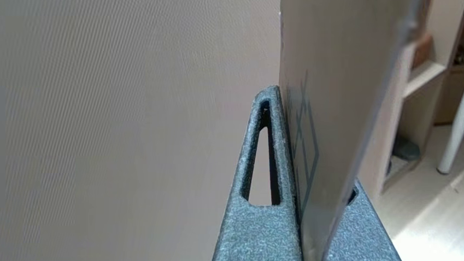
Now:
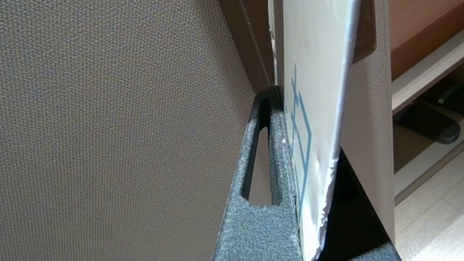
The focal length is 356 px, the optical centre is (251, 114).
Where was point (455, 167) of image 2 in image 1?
[386, 199]
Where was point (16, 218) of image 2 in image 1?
[182, 115]
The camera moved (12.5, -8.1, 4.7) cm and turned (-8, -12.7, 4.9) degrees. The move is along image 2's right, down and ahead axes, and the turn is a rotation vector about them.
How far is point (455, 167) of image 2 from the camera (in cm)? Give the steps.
Match in image 1: (386, 199)
Lens distortion: small
Without the rotation = (386, 199) rotated by (8, 12.7, -4.9) degrees = (487, 138)
Shift in x = 487 - 455 = 32 px
Pixels from centre = 487 - 251 = 236 px
Depth = (focal length * move right - pixels from centre * move ahead) / shift = (356 * 12.5 - 236 * 4.7) / 32 = (4450 - 1109.2) / 32 = 3340.8 / 32 = 104.4 cm
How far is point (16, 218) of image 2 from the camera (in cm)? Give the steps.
Match in image 1: (182, 115)
Lens distortion: small
Without the rotation = (182, 115) rotated by (8, 12.7, -4.9) degrees = (260, 68)
Shift in x = 260 - 16 = 244 px
Pixels from centre = 260 - 251 = 9 px
Depth = (focal length * move right - pixels from centre * move ahead) / shift = (356 * 12.5 - 9 * 4.7) / 244 = (4450 - 42.3) / 244 = 4407.7 / 244 = 18.1 cm
